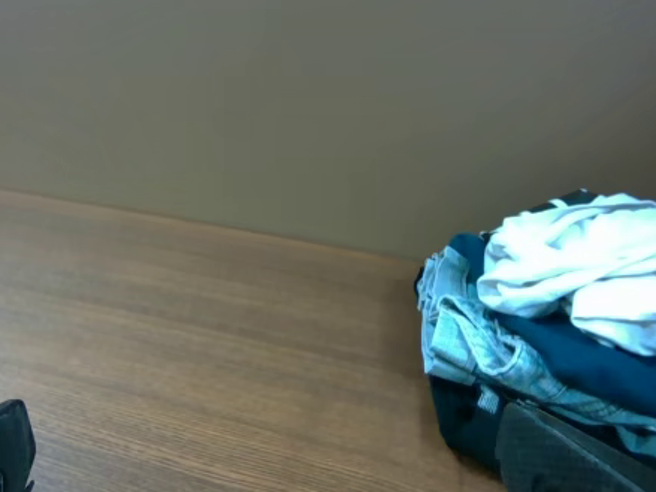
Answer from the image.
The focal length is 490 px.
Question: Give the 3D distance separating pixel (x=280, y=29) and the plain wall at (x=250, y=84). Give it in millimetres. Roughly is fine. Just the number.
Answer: 70

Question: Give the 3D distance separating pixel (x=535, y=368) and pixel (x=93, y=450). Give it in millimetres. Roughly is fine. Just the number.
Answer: 298

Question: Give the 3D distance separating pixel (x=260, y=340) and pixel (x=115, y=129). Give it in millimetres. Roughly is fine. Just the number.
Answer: 365

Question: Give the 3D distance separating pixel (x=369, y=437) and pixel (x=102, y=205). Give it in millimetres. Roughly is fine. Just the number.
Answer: 512

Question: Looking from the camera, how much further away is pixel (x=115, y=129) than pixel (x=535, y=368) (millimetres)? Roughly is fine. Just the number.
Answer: 268

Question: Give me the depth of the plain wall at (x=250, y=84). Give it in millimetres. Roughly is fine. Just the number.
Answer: 559

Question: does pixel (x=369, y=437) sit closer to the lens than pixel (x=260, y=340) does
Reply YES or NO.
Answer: YES.

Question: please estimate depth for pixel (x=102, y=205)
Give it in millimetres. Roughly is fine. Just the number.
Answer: 665

